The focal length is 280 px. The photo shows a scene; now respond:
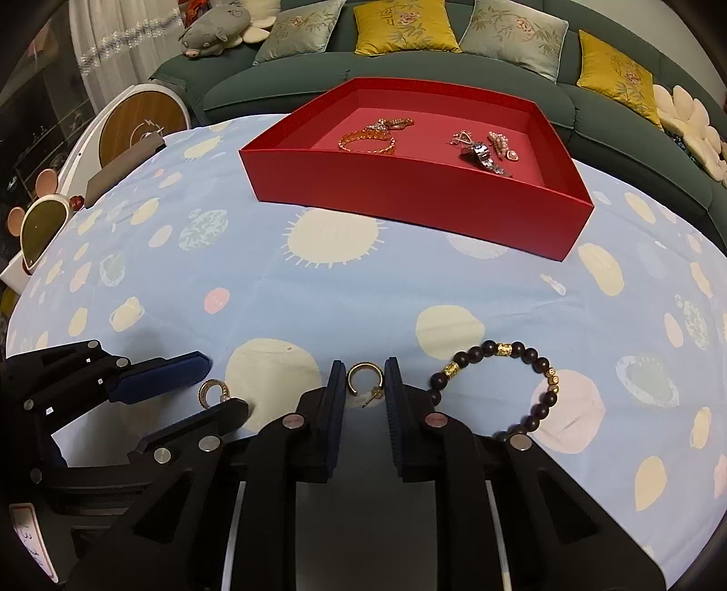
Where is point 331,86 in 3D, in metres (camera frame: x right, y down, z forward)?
(-0.101, -0.661, 0.702)

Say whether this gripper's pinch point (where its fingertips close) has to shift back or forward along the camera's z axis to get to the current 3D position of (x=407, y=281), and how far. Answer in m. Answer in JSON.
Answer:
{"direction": "forward", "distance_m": 0.025}

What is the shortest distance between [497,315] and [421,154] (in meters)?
0.176

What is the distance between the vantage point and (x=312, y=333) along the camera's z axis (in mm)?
141

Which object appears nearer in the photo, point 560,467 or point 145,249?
point 560,467

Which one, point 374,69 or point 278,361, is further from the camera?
point 374,69

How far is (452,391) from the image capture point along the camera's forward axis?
11.7 centimetres

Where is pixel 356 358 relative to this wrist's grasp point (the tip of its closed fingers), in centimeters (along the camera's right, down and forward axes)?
(-0.5, -0.6, 0.2)

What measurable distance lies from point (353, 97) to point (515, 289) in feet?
1.050

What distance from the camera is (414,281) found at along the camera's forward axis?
0.154 metres

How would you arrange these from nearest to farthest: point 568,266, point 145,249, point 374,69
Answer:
point 568,266 → point 145,249 → point 374,69

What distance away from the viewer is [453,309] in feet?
0.464

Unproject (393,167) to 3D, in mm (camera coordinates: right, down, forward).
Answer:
(17, -73, 148)

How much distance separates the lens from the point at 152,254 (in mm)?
195

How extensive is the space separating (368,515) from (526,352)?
0.344ft

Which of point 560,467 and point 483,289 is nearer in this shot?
point 560,467

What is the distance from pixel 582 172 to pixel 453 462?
1.082 feet

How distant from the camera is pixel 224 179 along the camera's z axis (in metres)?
0.248

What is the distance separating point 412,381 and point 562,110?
864 mm

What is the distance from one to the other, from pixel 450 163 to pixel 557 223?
0.127 m

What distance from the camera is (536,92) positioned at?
0.522 m

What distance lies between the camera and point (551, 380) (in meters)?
0.111

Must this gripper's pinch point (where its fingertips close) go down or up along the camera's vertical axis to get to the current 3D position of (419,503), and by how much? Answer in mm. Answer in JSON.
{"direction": "down", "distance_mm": 49}

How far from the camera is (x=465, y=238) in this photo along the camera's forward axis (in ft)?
0.555

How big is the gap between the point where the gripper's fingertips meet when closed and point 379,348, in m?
0.013

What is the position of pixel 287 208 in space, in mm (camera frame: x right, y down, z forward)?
(-59, -67, 203)

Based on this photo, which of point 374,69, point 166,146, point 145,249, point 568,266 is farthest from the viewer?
point 374,69
